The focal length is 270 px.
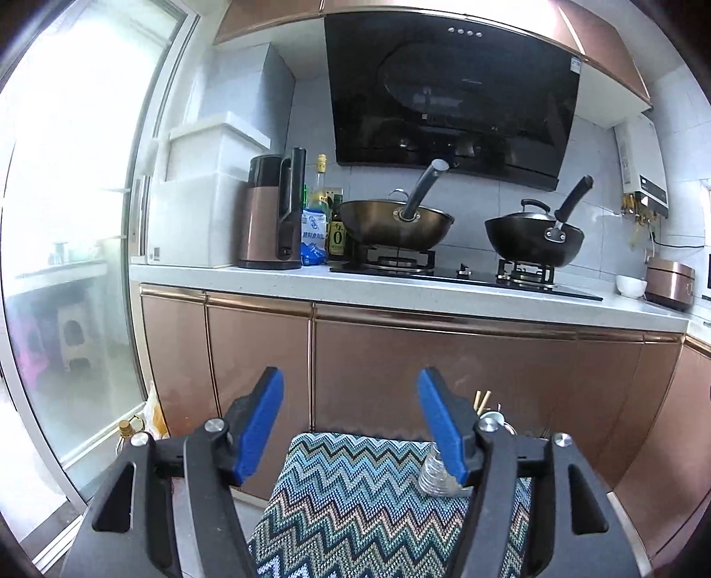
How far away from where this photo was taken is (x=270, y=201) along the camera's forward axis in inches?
21.32

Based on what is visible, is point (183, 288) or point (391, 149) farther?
point (391, 149)

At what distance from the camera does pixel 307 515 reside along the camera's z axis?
33.0cm

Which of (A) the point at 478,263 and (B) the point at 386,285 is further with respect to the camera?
(A) the point at 478,263

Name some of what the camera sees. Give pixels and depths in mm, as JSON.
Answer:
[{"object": "holder", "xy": [437, 478], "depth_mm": 363}]

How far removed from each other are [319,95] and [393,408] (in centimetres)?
122.2

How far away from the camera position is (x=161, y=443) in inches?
2.62

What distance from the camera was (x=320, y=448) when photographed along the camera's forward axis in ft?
1.638

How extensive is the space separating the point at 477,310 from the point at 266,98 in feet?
3.165

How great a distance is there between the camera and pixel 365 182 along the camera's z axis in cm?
100.9

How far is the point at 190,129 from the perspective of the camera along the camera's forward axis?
0.494m

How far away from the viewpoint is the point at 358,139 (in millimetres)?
876

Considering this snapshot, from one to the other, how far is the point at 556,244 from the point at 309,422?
743 millimetres

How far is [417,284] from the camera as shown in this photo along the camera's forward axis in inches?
19.17

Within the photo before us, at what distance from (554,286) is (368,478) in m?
0.724

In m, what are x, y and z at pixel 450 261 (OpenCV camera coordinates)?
(0.385, -0.147, 1.014)

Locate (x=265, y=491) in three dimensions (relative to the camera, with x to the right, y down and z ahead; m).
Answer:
(-0.272, 0.603, 0.668)

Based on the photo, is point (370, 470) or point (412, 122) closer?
point (370, 470)
